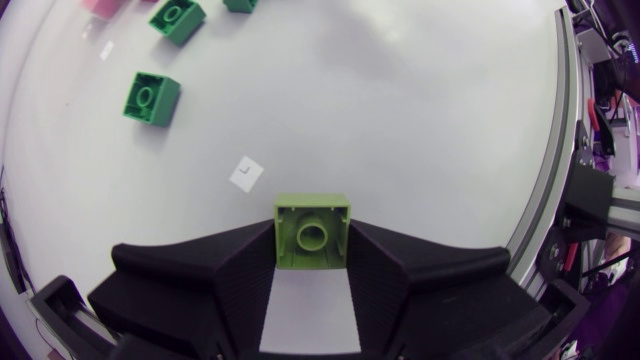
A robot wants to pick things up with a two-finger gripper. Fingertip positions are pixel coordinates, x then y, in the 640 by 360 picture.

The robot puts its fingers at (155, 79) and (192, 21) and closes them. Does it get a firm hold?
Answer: No

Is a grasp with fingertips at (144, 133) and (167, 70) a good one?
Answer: Yes

